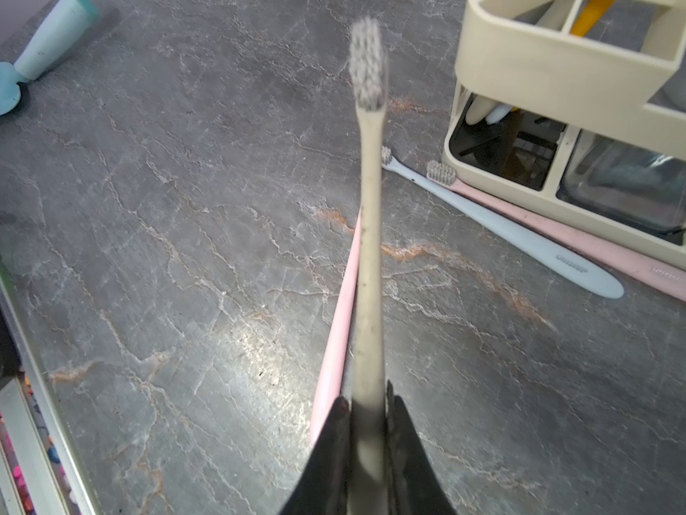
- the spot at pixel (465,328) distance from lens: 7 in
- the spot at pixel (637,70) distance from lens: 3 in
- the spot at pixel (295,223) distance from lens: 9 in
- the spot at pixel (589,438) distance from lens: 6 in
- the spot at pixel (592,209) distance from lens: 7 in
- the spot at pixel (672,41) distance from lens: 3 in
